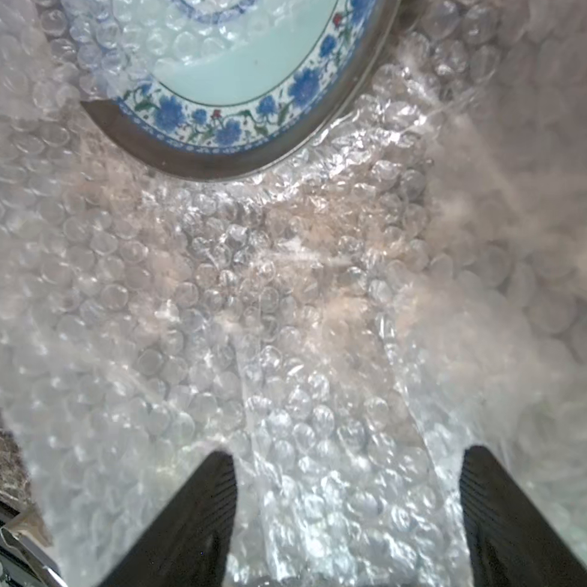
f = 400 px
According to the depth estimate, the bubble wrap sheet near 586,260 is 12 centimetres from the camera.
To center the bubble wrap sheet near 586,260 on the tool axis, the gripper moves 7 centimetres right and 3 centimetres up.
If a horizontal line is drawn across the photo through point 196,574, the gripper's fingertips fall above it.
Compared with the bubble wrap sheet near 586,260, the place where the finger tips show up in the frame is lower.
